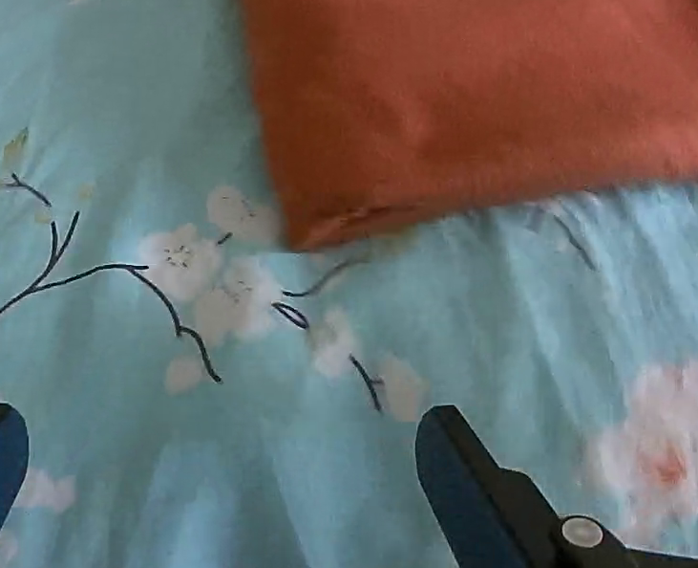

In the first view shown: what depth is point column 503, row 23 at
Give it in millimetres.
188 millimeters

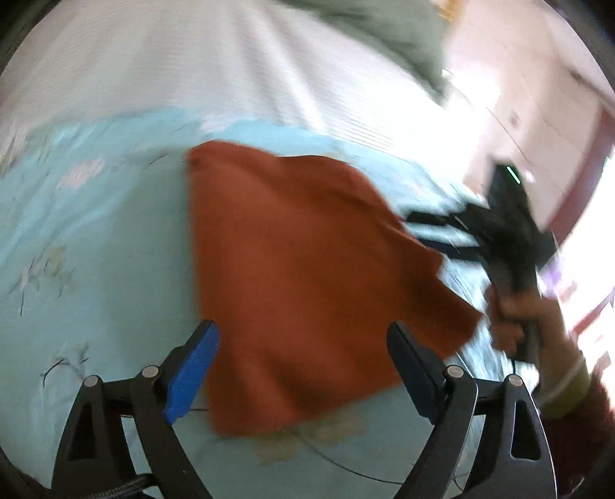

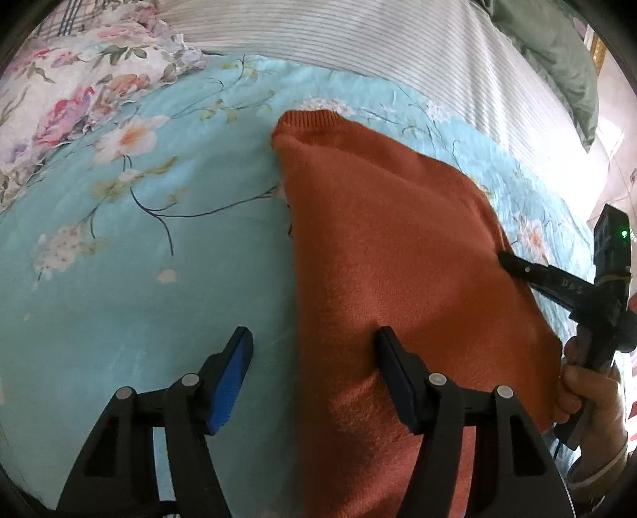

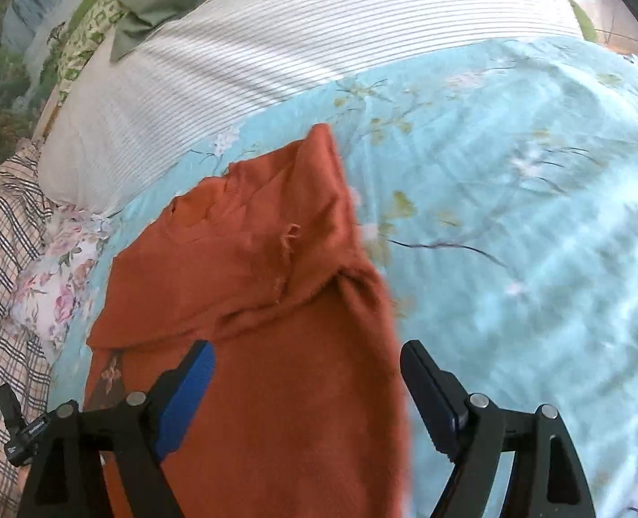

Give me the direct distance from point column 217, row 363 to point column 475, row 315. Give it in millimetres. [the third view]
145 millimeters

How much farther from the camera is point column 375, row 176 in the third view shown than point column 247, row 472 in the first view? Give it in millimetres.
31 millimeters

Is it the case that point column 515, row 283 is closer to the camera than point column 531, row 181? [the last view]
yes

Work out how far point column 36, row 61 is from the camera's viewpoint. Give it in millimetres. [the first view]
208 millimeters

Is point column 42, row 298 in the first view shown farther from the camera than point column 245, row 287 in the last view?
no

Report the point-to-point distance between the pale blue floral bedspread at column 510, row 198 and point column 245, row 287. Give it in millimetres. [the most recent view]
226 millimeters

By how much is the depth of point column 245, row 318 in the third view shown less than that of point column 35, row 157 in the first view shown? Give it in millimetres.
55 millimeters

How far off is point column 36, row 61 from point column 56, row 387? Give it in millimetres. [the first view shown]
150 millimeters

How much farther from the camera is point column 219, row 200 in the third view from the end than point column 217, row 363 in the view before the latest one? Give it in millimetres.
120 millimeters

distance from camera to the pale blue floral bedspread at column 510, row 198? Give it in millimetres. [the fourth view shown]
158 millimeters

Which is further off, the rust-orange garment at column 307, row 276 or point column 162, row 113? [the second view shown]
point column 162, row 113

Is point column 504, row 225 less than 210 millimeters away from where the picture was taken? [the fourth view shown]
yes

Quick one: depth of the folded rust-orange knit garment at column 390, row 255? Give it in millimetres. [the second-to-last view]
128 millimeters

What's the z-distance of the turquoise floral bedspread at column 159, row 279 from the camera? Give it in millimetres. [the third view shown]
125 millimeters

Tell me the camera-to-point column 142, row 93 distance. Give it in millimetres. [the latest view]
367 millimeters

